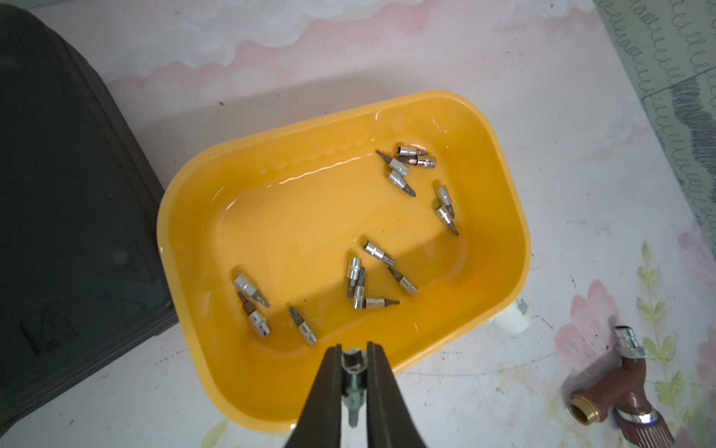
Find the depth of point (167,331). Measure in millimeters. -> Maybe 189 mm.
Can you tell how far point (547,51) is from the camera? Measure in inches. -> About 12.5 in from the camera.
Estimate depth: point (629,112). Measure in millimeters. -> I'd say 345 mm.
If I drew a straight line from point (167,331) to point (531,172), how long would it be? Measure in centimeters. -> Roughly 38.5 cm.
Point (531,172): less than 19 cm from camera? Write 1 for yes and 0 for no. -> 0
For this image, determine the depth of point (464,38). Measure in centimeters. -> 28.8 cm or so.
